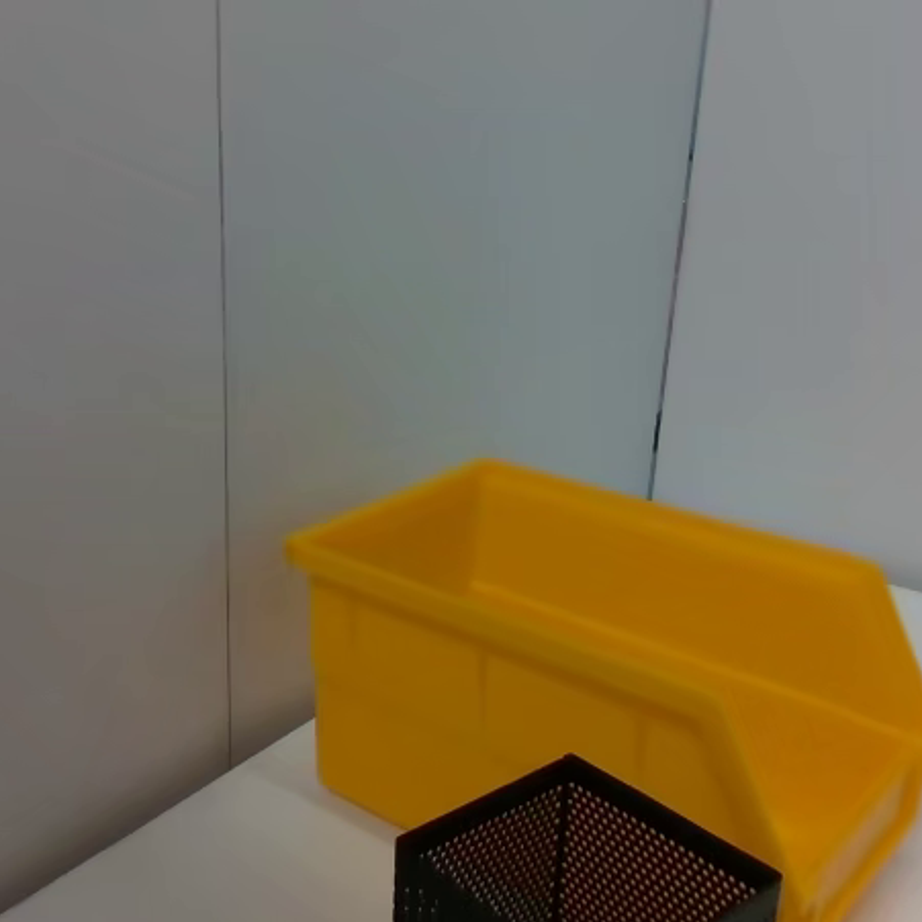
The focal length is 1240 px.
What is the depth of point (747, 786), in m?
0.39
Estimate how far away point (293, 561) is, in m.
0.49
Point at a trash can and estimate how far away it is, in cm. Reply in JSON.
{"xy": [634, 677], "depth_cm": 40.2}
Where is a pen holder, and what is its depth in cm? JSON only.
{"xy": [583, 900], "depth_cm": 37.6}
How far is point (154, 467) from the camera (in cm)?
49.4
